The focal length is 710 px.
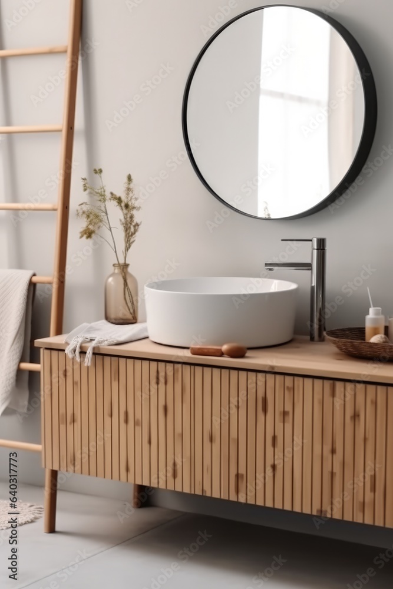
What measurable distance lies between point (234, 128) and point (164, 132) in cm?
28

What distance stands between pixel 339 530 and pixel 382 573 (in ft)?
0.77

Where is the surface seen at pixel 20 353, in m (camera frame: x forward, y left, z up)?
(2.62, 0.65, -0.22)

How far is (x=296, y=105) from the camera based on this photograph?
87.4 inches

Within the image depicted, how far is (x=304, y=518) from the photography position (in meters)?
2.35

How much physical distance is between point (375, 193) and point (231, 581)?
3.98ft

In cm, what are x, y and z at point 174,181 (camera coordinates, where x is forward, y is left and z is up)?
(248, 8, 39)

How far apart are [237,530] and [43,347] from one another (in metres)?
0.90

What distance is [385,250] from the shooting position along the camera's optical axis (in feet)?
7.07

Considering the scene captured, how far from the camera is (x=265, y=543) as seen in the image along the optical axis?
90.2 inches

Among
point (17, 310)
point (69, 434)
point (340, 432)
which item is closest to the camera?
point (340, 432)

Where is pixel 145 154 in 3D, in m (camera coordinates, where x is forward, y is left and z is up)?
(2.52, 0.18, 0.50)

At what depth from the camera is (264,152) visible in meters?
2.28

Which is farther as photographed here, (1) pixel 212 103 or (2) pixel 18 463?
(2) pixel 18 463

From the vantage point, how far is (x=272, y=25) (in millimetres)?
2234

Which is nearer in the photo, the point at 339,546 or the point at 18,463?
the point at 339,546

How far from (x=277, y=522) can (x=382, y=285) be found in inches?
34.6

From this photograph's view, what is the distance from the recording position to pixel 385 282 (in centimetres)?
217

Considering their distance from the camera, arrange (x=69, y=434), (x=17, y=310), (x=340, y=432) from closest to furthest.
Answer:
(x=340, y=432), (x=69, y=434), (x=17, y=310)

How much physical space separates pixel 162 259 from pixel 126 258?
0.15 m

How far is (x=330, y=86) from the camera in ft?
7.08

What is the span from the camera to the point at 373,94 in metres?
2.11

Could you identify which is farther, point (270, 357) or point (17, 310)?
point (17, 310)
